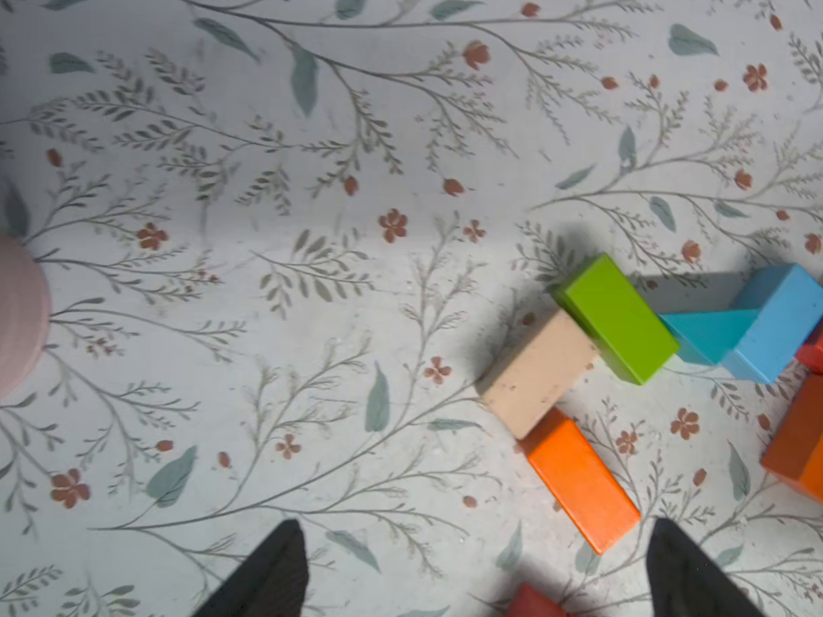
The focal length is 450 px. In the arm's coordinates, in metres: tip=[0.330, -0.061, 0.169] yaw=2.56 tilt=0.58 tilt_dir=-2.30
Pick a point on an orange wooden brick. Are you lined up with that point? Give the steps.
Orange wooden brick: at (566, 463)
Going straight down, the gripper lands at: (448, 414)
Gap right in the image ≈ 0.056 m
Gap up in the image ≈ -0.018 m
Image right, in the arm's axes = (cos(yaw), sin(yaw)) = (cos(2.56), sin(2.56)) = (-0.836, 0.549)
Image up, in the arm's axes = (-sin(yaw), cos(yaw)) = (-0.549, -0.836)
Move = gap right × image right + gap up × image up = 0.056 × (-0.836, 0.549) + (-0.018) × (-0.549, -0.836) = (-0.037, 0.046) m
New position = tip + move = (0.330, -0.061) + (-0.037, 0.046) = (0.293, -0.015) m
Length of the move = √((-0.037)² + 0.046²) = 0.059 m
Lined up (within 0.02 m)? 0.059 ≥ 0.02, so no
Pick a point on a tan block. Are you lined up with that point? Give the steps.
Tan block: at (552, 356)
Going straight down, the gripper lands at: (448, 414)
Gap right in the image ≈ 0.051 m
Gap up in the image ≈ 0.030 m
Image right, in the arm's axes = (cos(yaw), sin(yaw)) = (cos(2.56), sin(2.56)) = (-0.836, 0.549)
Image up, in the arm's axes = (-sin(yaw), cos(yaw)) = (-0.549, -0.836)
Move = gap right × image right + gap up × image up = 0.051 × (-0.836, 0.549) + 0.030 × (-0.549, -0.836) = (-0.059, 0.003) m
New position = tip + move = (0.330, -0.061) + (-0.059, 0.003) = (0.271, -0.058) m
Length of the move = √((-0.059)² + 0.003²) = 0.059 m
Lined up (within 0.02 m)? 0.059 ≥ 0.02, so no
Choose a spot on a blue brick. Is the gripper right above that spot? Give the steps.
Blue brick: at (710, 334)
Going straight down, the gripper lands at: (448, 414)
Gap right in the image ≈ 0.134 m
Gap up in the image ≈ 0.040 m
Image right, in the arm's axes = (cos(yaw), sin(yaw)) = (cos(2.56), sin(2.56)) = (-0.836, 0.549)
Image up, in the arm's axes = (-sin(yaw), cos(yaw)) = (-0.549, -0.836)
Move = gap right × image right + gap up × image up = 0.134 × (-0.836, 0.549) + 0.040 × (-0.549, -0.836) = (-0.134, 0.040) m
New position = tip + move = (0.330, -0.061) + (-0.134, 0.040) = (0.196, -0.021) m
Length of the move = √((-0.134)² + 0.040²) = 0.140 m
Lined up (within 0.02 m)? 0.140 ≥ 0.02, so no
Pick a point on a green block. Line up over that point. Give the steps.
Green block: at (597, 297)
Going straight down, the gripper lands at: (448, 414)
Gap right in the image ≈ 0.074 m
Gap up in the image ≈ 0.057 m
Image right, in the arm's axes = (cos(yaw), sin(yaw)) = (cos(2.56), sin(2.56)) = (-0.836, 0.549)
Image up, in the arm's axes = (-sin(yaw), cos(yaw)) = (-0.549, -0.836)
Move = gap right × image right + gap up × image up = 0.074 × (-0.836, 0.549) + 0.057 × (-0.549, -0.836) = (-0.093, -0.007) m
New position = tip + move = (0.330, -0.061) + (-0.093, -0.007) = (0.237, -0.068) m
Length of the move = √((-0.093)² + (-0.007)²) = 0.093 m
Lined up before moving (within 0.02 m)? 0.093 ≥ 0.02, so no
